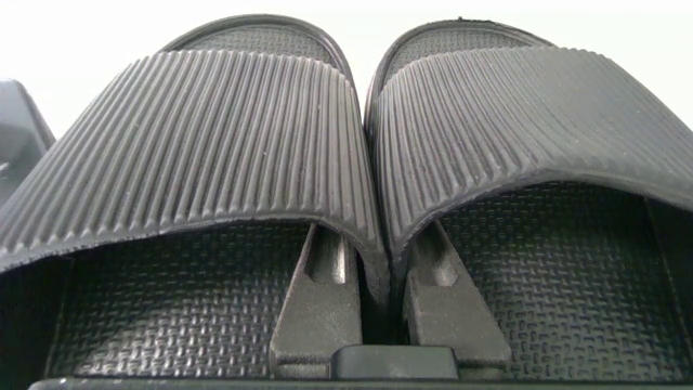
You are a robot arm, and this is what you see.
Operator: Looking at this photo, what's the depth of the spot at pixel 461,37 in millimetres? Use a full sentence.
Robot: The depth of the spot at pixel 461,37 is 146 millimeters.
Operator: how far behind the spot at pixel 530,213, depth-wise, is the spot at pixel 255,40 in millimetres? Use a full sentence.
Robot: How much farther the spot at pixel 255,40 is than the spot at pixel 530,213 from the camera: 33 millimeters.
Operator: distance camera the spot at pixel 309,34
[millimetres] Use a full sentence.
Robot: The estimated depth of the spot at pixel 309,34 from the camera is 138 millimeters.
Operator: need distance the spot at pixel 255,40 to the spot at pixel 653,28
[millimetres] Use a full sentence.
Robot: The direct distance between the spot at pixel 255,40 and the spot at pixel 653,28 works out to 367 millimeters.
Operator: Distance of the spot at pixel 672,70 relative to the spot at pixel 461,37 in millimetres? Use a full sentence.
Robot: The 3D distance between the spot at pixel 461,37 and the spot at pixel 672,70 comes to 279 millimeters.
